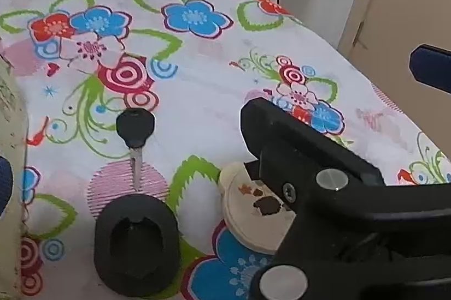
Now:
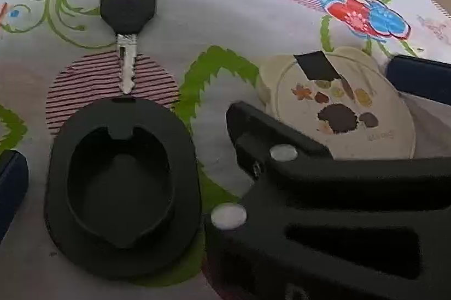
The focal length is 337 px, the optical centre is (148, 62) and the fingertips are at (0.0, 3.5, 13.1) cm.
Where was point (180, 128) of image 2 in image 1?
[169, 213]
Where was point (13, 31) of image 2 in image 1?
[57, 142]
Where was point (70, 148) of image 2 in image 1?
[108, 230]
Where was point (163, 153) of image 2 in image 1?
[158, 230]
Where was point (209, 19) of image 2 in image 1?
[190, 132]
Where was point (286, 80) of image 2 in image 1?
[236, 181]
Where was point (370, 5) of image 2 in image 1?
[315, 108]
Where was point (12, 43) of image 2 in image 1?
[57, 151]
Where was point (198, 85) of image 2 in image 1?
[181, 184]
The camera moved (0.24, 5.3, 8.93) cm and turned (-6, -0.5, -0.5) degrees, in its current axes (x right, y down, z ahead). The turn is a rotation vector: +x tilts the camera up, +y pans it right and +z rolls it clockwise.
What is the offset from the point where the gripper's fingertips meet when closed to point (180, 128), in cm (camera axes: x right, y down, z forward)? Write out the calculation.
Match in image 1: (169, 213)
Lens distortion: too large to triangulate
Depth ≈ 12.7 cm
Right of the camera = (x - centre x) * depth / focal length = (180 - 148) * 12.7 / 337 = 1.2 cm
Down from the camera = (y - centre y) * depth / focal length = (128 - 62) * 12.7 / 337 = 2.5 cm
Offset = (right, down, depth) - fingertips = (1.2, 2.5, 12.7) - (0.0, 3.5, 13.1) = (1.2, -1.0, -0.4) cm
Between the fingers? maybe
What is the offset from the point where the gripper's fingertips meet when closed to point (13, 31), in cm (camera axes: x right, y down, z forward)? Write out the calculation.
Match in image 1: (57, 142)
Lens distortion: too large to triangulate
Depth ≈ 17.4 cm
Right of the camera ≈ -7.4 cm
Down from the camera ≈ -1.7 cm
Offset = (right, down, depth) - fingertips = (-7.4, -1.7, 17.4) - (0.0, 3.5, 13.1) = (-7.4, -5.2, 4.3) cm
Between the fingers? no
